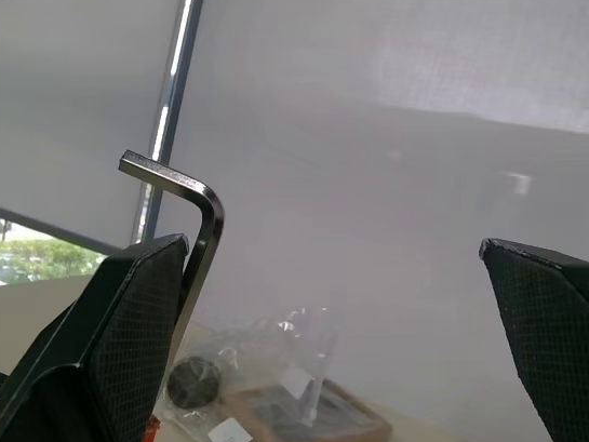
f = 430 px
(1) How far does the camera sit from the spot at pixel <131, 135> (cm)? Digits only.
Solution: 81.1
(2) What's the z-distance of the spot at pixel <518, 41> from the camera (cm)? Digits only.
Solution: 59.2
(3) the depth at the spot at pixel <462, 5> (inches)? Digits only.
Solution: 24.2
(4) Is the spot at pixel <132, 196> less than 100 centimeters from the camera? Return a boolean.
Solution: True
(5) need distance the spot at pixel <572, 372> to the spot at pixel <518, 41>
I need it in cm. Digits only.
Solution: 63.8
